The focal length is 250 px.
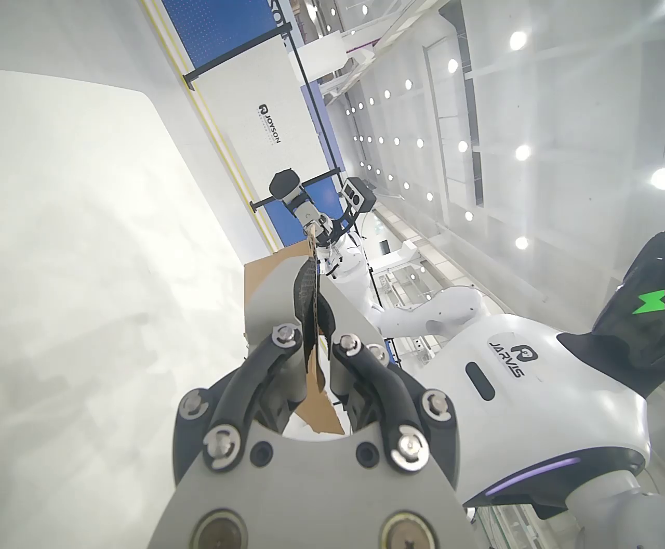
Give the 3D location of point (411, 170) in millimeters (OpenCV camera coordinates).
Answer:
(2373, -2761, 6212)

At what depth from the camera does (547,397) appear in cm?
31.3

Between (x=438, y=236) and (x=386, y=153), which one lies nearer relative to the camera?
(x=438, y=236)

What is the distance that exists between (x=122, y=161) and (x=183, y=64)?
118.55 inches

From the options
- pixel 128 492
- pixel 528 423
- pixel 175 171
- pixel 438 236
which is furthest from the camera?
pixel 438 236

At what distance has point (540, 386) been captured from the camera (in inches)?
12.75

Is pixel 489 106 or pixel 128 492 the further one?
pixel 489 106

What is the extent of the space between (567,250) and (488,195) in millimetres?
1608

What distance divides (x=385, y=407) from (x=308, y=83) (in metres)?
3.277

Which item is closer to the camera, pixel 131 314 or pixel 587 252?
pixel 131 314

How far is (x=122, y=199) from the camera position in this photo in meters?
0.382

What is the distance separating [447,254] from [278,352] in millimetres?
6749

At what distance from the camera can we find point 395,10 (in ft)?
13.079

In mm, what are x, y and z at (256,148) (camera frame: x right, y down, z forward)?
(-691, -1479, 2772)

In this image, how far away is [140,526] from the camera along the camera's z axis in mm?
233

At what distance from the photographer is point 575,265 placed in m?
3.471

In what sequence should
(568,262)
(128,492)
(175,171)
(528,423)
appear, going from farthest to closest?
(568,262) > (175,171) > (528,423) > (128,492)

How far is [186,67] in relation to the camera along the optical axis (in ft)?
7.891

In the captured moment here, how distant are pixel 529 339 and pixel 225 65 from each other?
326.7 cm

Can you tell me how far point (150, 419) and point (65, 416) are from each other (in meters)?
0.104

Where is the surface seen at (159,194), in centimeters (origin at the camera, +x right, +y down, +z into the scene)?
(-31.2, -16.7, 47.9)

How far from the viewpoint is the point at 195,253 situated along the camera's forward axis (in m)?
0.540

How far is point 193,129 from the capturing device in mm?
2231
